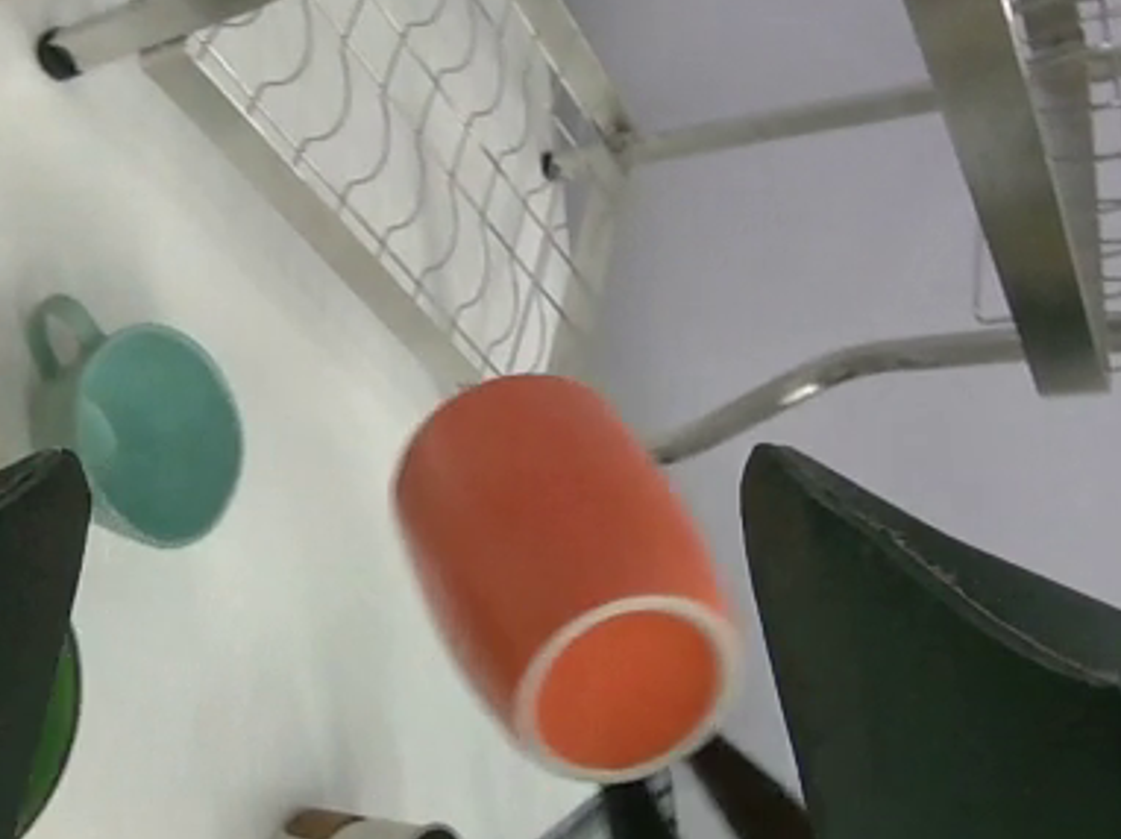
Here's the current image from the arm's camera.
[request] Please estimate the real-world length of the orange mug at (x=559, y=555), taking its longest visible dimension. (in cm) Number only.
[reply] 12.1
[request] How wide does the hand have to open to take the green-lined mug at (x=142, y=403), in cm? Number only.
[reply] 9.3
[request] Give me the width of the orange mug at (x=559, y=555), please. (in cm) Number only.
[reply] 7.3
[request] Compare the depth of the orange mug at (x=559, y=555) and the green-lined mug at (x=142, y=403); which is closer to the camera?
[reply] orange mug
